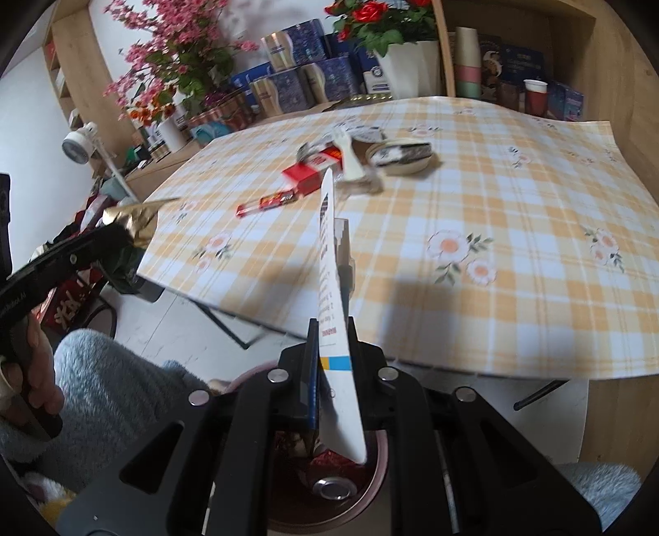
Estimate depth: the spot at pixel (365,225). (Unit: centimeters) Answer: 25.3 cm.
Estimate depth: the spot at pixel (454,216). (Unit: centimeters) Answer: 23.1 cm.
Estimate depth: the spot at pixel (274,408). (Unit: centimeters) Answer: 6.7 cm.
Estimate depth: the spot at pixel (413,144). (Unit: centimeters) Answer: 26.2 cm.
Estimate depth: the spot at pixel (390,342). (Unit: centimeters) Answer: 16.9 cm.
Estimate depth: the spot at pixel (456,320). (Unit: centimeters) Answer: 16.4 cm.
